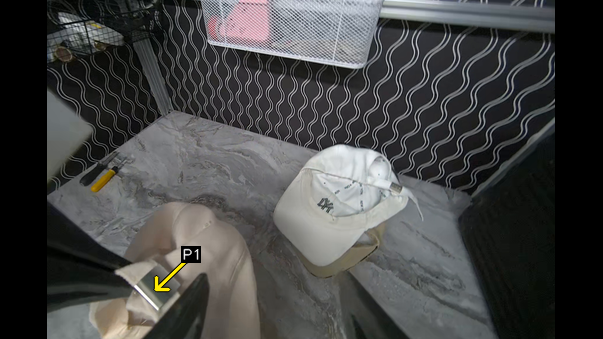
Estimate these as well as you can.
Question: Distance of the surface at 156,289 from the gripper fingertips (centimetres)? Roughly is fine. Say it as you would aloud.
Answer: eight centimetres

